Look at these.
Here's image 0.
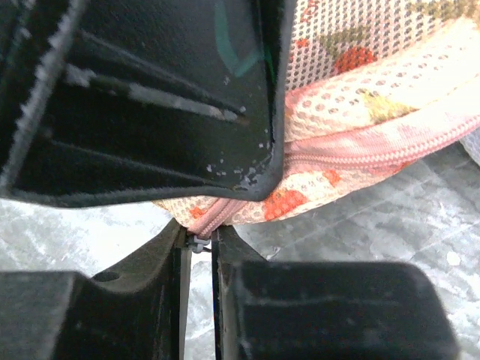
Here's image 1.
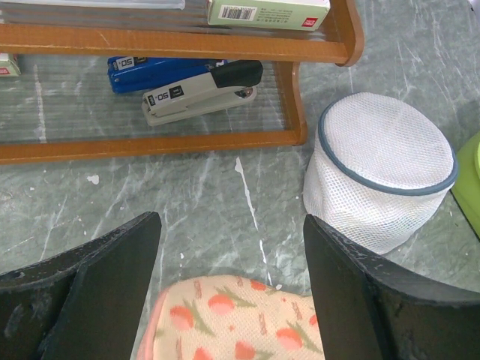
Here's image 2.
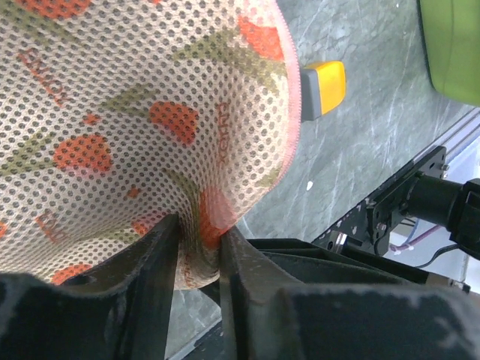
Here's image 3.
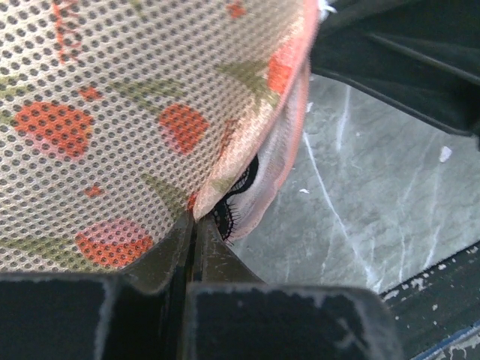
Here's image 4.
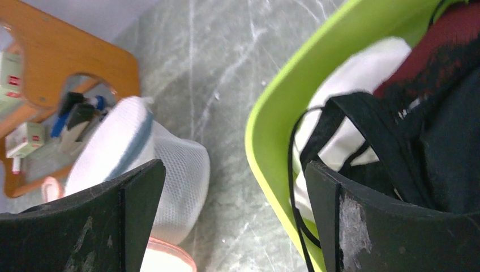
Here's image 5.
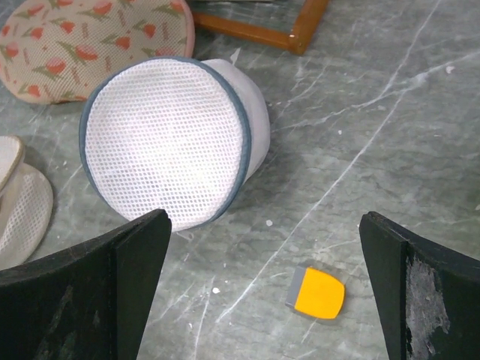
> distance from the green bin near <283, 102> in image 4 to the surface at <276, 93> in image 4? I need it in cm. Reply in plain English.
~1.3 centimetres
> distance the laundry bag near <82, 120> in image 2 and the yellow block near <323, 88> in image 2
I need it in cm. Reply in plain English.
Estimated: 22.1 centimetres.
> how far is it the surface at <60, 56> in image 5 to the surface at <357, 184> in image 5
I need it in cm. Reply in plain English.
It comes to 42.0 centimetres.
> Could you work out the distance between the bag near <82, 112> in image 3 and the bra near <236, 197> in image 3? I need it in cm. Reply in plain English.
7.8 centimetres
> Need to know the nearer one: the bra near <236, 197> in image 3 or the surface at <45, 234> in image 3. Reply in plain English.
Going with the surface at <45, 234> in image 3.
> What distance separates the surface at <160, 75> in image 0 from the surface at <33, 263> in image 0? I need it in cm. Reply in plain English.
Approximately 20.6 centimetres.
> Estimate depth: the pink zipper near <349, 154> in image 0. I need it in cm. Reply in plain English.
It's about 9.0 centimetres away.
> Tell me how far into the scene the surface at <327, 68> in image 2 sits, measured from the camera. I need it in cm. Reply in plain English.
28.4 centimetres or so.
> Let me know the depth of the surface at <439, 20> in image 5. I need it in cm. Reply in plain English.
Close to 35.6 centimetres.
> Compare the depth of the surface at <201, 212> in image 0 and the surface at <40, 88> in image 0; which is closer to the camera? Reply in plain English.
The surface at <40, 88> in image 0, I think.
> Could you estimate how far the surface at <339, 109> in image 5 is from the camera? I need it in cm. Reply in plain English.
Maybe 36.9 centimetres.
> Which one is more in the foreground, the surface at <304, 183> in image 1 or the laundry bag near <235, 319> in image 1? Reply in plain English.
The nearer one is the laundry bag near <235, 319> in image 1.
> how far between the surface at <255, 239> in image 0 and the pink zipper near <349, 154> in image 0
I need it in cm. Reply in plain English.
My estimate is 12.5 centimetres.
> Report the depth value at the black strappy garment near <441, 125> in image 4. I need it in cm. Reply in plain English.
Close to 15.2 centimetres.
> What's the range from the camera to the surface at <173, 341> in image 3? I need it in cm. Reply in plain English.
I'd estimate 5.8 centimetres.
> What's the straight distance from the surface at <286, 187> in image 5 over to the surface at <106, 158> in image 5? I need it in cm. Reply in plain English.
Roughly 18.6 centimetres.
